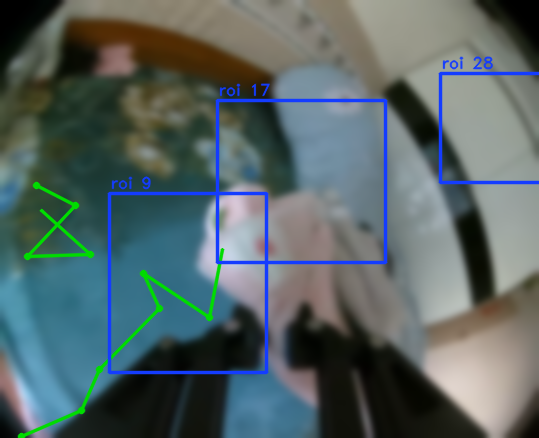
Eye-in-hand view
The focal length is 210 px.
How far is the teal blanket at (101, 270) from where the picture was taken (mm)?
208 millimeters

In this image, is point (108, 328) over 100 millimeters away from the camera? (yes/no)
yes

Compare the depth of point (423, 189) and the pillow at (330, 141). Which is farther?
point (423, 189)

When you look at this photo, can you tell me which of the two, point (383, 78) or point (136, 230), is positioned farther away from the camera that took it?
point (383, 78)

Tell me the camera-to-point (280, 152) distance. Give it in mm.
674 millimeters

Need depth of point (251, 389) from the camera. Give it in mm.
279 millimeters

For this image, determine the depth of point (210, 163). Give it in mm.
435 millimeters

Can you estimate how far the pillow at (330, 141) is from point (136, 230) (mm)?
607 millimeters

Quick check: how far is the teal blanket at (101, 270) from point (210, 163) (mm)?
318 millimeters

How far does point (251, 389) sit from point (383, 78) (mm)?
1675 millimeters

